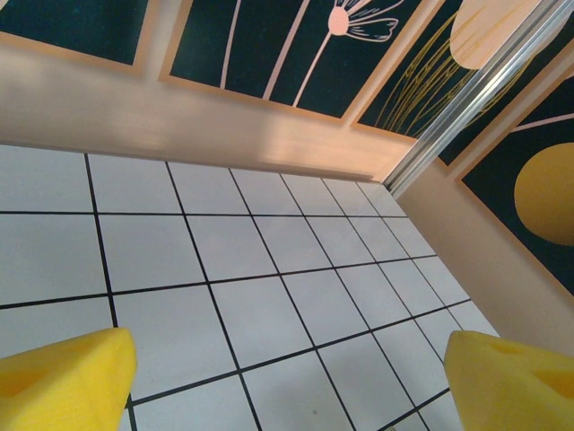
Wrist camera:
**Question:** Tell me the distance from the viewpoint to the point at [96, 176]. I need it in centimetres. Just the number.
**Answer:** 41.4

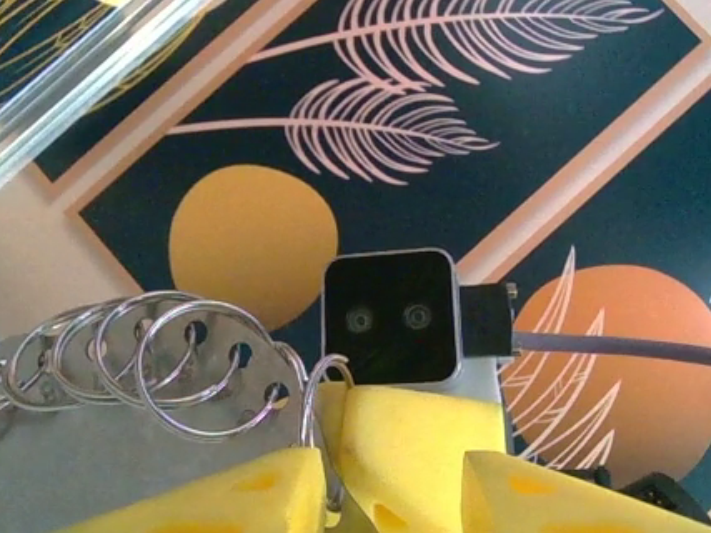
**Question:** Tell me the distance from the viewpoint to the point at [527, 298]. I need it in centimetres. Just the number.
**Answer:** 66.7

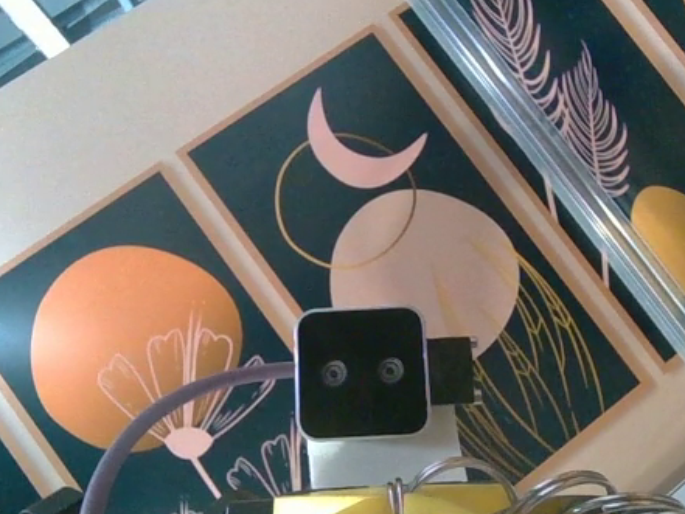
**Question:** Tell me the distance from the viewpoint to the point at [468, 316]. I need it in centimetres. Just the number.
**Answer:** 80.4

